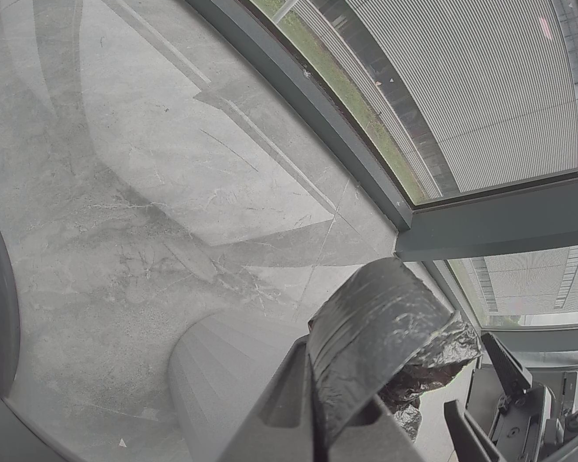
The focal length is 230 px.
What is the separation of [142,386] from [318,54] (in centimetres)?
61.2

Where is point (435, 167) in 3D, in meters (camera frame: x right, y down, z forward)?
(0.356, -0.154, 0.473)

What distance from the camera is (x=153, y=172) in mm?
261

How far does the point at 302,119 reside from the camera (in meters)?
0.411

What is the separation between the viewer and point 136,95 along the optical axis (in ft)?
0.782

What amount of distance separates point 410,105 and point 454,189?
0.260 meters

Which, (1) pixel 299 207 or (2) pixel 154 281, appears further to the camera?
(1) pixel 299 207

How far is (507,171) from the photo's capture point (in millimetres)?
372

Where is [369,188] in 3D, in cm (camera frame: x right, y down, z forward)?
(18.8, -9.9, 50.4)

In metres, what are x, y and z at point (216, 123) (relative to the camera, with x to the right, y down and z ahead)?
(-0.109, -0.155, 0.306)

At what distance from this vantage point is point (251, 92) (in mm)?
344

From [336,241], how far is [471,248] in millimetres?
319

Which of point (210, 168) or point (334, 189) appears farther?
point (334, 189)

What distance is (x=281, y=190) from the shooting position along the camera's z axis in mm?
369

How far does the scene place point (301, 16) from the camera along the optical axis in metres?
0.314

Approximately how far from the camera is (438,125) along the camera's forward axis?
38.9 cm

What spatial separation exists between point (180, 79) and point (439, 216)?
2.066ft

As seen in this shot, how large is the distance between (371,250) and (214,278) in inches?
13.92

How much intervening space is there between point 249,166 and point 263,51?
0.208 metres

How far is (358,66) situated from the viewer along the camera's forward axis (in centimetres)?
36.2
